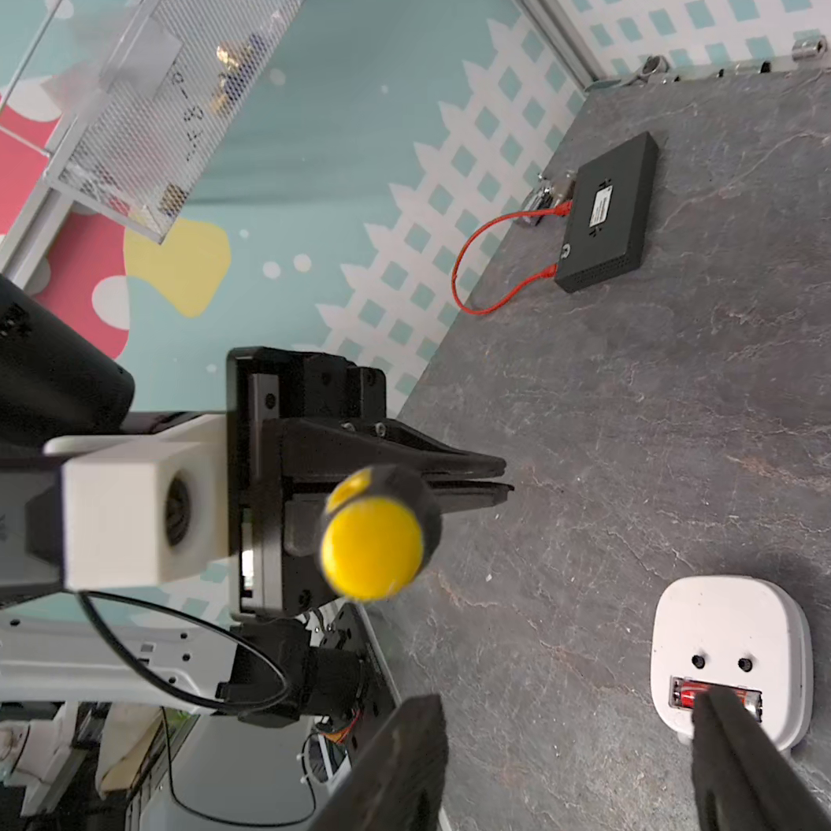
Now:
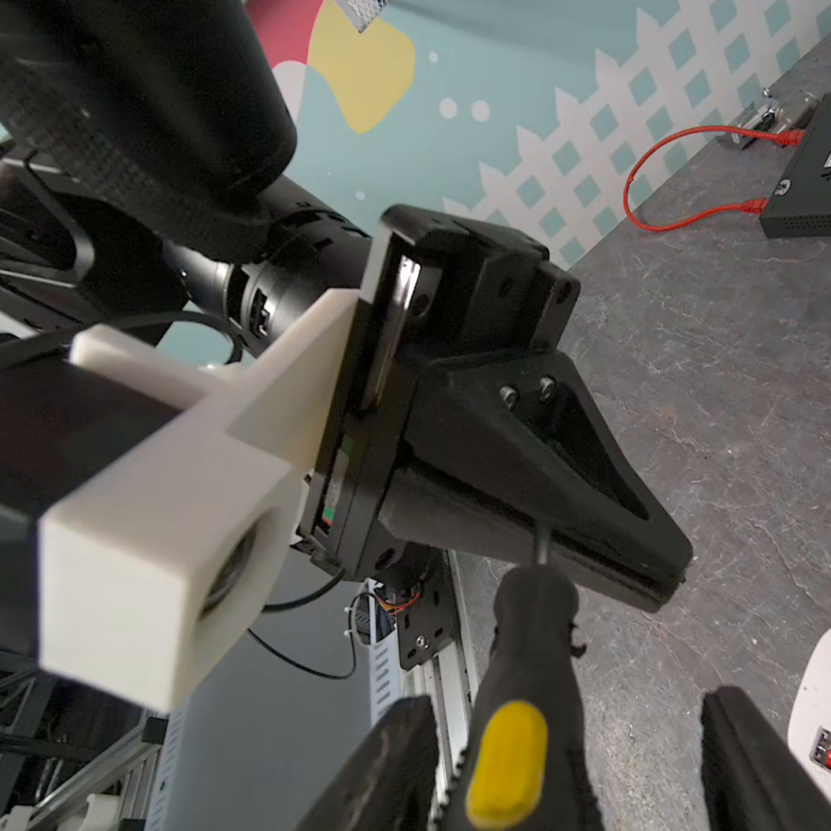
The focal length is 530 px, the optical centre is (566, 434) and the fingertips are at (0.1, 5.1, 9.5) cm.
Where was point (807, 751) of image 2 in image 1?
[666, 699]
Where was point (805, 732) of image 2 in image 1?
[661, 685]
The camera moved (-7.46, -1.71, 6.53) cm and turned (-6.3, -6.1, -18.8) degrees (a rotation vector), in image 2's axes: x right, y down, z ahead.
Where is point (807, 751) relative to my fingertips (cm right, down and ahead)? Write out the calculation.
Same point in image 1: (666, 699)
Lens distortion: small
With the camera's turn undone = (666, 699) rotated by (6.3, 6.1, 18.8) degrees = (639, 660)
Parallax in x = 639 - 807 = -168 px
Pixels from centre = 639 - 566 = 73 px
Depth = (focal length * move right - pixels from centre * move ahead) / parallax = (530 * (-7.46) - 73 * 6.53) / (-168) = (-3953.8 - 476.69) / (-168) = -4430.49 / (-168) = 26.4 cm
Right of the camera: about 12.0 cm
Down from the camera: about 14.7 cm
From the fingertips = (right, down, depth) - fingertips = (12.0, 14.7, 26.4) - (0.1, 5.1, 9.5) = (11.9, 9.6, 16.9) cm
Would the fingertips close on that exact spot? no
